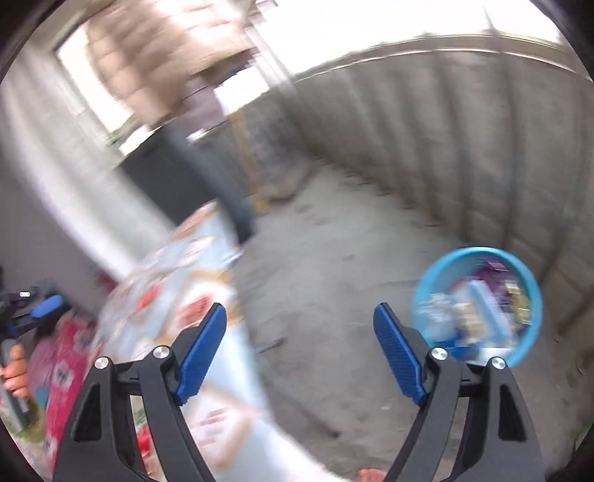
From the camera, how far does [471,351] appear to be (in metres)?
0.278

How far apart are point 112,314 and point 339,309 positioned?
2.364 ft

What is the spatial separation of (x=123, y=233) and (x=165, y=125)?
545mm

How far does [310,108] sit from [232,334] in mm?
1240

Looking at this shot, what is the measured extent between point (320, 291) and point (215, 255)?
1.668ft

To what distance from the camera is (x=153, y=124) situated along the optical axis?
635 mm

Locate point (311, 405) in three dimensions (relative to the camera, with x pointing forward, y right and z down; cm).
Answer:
(53.8, 4.1, 43.8)

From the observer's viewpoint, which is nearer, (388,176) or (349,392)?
(349,392)

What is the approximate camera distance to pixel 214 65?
0.532 m

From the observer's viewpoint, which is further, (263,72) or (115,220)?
(263,72)

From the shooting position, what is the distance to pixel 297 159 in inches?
50.40

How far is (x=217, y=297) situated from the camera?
274 mm

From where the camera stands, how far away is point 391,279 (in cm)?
67.6

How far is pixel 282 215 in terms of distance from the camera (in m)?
1.264

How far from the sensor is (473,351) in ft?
0.896

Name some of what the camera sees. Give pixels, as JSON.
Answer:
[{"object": "pink patterned sheet", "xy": [59, 371]}, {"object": "round blue plastic basket", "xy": [526, 297]}]

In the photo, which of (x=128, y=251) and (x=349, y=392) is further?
(x=128, y=251)

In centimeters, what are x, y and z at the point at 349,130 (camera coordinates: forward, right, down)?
(93.9, 24.3, -55.8)
